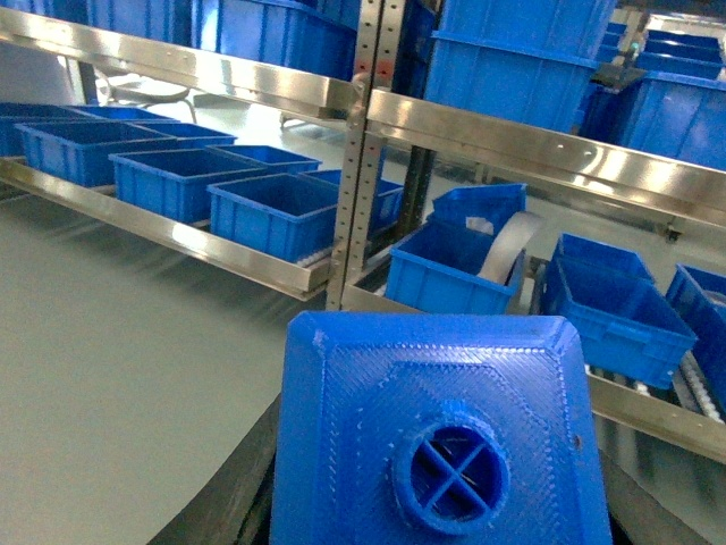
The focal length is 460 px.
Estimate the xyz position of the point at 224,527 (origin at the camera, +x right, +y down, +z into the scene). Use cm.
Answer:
(-2.0, 3.3, 6.1)

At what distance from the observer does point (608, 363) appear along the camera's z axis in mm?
1232

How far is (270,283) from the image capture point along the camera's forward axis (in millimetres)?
1474

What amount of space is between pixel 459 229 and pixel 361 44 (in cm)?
73.8

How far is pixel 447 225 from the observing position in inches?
66.43

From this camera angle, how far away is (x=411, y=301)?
1316mm

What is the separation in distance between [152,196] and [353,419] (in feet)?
5.817

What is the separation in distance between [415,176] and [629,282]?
92.1 centimetres

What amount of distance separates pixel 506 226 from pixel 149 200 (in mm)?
1273

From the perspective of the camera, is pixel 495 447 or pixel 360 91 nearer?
pixel 495 447

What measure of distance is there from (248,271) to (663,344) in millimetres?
1209

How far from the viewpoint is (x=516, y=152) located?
1000 millimetres

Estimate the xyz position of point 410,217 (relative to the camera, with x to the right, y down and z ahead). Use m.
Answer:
(0.167, -0.296, 2.059)

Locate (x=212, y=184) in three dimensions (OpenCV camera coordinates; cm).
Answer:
(-57.6, -35.6, 164.7)

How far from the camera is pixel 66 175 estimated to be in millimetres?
1769

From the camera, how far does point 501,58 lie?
973 millimetres

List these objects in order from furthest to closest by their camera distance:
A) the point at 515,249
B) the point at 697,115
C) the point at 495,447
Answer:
the point at 515,249 > the point at 697,115 > the point at 495,447

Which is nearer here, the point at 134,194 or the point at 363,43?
the point at 363,43

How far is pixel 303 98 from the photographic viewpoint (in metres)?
1.162

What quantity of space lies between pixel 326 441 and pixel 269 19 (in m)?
1.296

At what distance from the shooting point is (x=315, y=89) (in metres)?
1.140

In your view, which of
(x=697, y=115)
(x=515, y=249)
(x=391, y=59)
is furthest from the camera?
(x=515, y=249)

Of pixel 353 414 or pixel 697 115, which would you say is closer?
pixel 353 414
